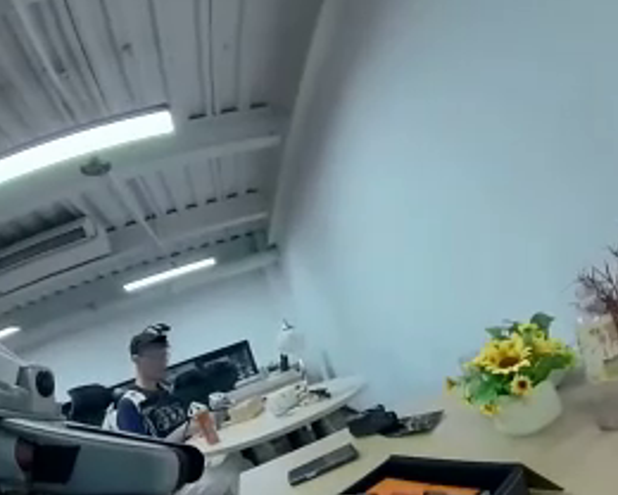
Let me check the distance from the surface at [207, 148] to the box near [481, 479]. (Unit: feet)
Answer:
Just about 10.3 feet.
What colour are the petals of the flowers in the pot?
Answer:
Yellow
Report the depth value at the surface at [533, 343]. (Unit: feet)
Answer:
Roughly 1.7 feet from the viewpoint.
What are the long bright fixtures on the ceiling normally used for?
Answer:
They are used to light up the room.
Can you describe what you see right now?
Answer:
I see a tilted view of a room with a person in a dark cap sitting at a table, a pot of flowers on a nearer table, and a pale wall under a ceiling with exposed beams.
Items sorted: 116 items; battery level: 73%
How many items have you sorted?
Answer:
116 items
